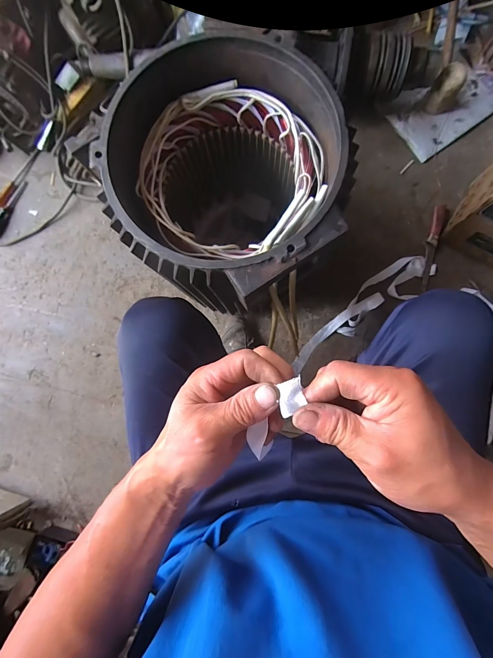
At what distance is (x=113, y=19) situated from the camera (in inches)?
31.16

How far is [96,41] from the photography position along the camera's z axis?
81.9 centimetres

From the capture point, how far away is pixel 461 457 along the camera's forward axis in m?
0.179

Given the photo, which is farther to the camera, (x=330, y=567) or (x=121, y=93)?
(x=121, y=93)

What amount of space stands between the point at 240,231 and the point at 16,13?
2.624ft

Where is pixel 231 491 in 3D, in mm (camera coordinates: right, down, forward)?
(-18, 194, 363)

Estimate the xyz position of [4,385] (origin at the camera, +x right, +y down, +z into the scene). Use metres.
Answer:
(-0.699, 0.162, 0.877)

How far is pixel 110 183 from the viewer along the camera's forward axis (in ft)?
1.406

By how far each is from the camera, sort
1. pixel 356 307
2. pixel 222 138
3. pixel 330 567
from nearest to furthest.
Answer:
pixel 330 567
pixel 222 138
pixel 356 307

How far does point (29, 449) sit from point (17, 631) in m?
0.739

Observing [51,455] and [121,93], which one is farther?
[51,455]

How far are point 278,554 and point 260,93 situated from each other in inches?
24.47

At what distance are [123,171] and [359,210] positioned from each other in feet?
2.158

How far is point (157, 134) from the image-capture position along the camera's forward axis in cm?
49.0

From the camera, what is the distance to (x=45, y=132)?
0.916 metres

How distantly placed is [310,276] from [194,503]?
2.084 feet

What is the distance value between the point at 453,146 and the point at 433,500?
1085 millimetres

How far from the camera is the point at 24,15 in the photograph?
0.778 m

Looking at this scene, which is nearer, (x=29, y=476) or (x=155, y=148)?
(x=155, y=148)

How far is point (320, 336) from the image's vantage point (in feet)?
2.691

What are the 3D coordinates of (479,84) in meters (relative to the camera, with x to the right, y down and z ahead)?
(0.669, -0.701, 0.872)

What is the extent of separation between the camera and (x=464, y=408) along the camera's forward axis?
340 mm

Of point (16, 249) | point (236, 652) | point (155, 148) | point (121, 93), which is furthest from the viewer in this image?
point (16, 249)
